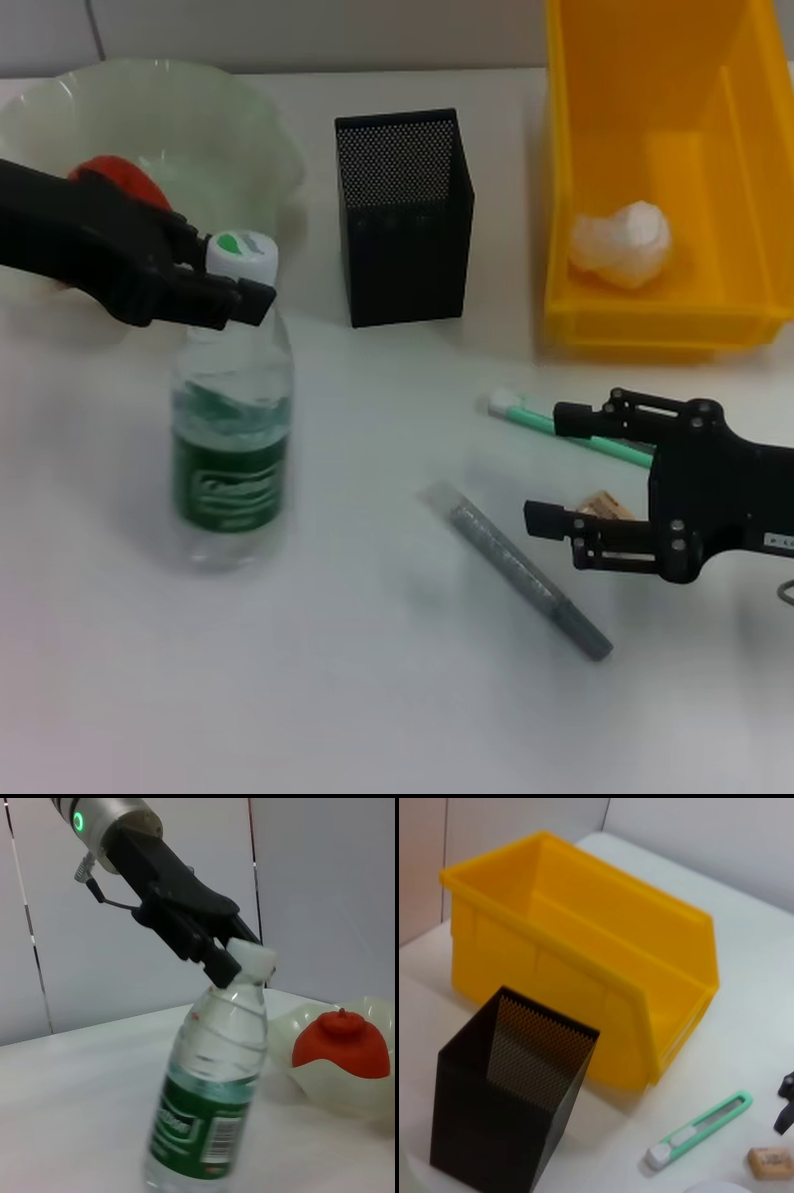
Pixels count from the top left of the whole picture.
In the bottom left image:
[request] Let me know the depth of the bottle located at (211,1087). Measure in meters.
[reply] 0.304 meters
[request] Which is nearest the camera out of the spot at (296,878) and the spot at (367,885)?
[reply] the spot at (367,885)
[request] Given the spot at (258,1151) and the spot at (134,1051), return the one closer to the camera.
[reply] the spot at (258,1151)
[request] Which is more close to camera, the spot at (116,1147) or the spot at (90,1048)?
[reply] the spot at (116,1147)
[request] Tell me the distance between the camera and the spot at (350,1084). Measure in meters.
[reply] 0.407 meters
[request] Find the real distance, not the image one, between the spot at (350,1084) and the bottle located at (211,1087). Measure in meters.
[reply] 0.154 meters
